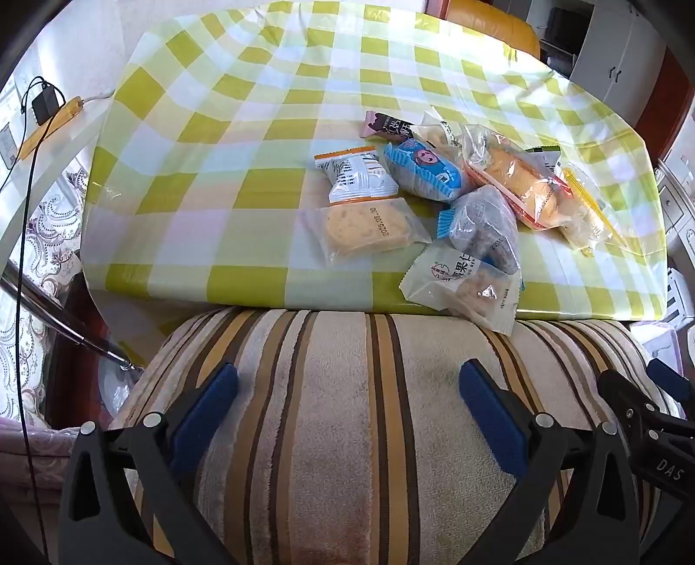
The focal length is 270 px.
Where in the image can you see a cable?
(21, 260)

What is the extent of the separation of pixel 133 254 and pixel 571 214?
382mm

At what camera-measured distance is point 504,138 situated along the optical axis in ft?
0.586

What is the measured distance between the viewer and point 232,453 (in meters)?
0.080

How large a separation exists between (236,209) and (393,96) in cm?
33.1

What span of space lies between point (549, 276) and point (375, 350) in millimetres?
193

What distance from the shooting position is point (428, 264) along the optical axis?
187 mm

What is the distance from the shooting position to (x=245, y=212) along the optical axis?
20.1 centimetres

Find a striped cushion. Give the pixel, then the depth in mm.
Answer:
[347, 412], 97 mm

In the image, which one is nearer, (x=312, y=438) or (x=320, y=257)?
(x=312, y=438)

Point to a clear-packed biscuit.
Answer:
(369,228)

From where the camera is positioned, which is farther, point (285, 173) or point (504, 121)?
point (504, 121)

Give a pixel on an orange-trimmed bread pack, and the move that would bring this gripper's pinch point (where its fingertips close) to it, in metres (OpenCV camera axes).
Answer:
(514, 178), offset (0.139, -0.127, 0.048)

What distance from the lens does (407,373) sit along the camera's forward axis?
11.2cm

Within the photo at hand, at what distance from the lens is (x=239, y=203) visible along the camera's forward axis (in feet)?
0.674

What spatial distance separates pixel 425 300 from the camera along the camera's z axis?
167 mm

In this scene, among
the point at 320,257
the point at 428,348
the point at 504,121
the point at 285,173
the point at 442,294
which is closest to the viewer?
the point at 428,348

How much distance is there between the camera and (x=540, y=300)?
0.601 feet

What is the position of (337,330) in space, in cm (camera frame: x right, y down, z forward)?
(-0.6, 2.1, 13.7)

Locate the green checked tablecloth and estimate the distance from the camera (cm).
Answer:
(243,144), 25.0 cm

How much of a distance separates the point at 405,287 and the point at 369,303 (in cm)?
2.6

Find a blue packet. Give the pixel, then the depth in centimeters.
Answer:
(428, 170), 17.8 centimeters

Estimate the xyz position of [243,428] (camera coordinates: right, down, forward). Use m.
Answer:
(-0.042, 0.055, 0.090)
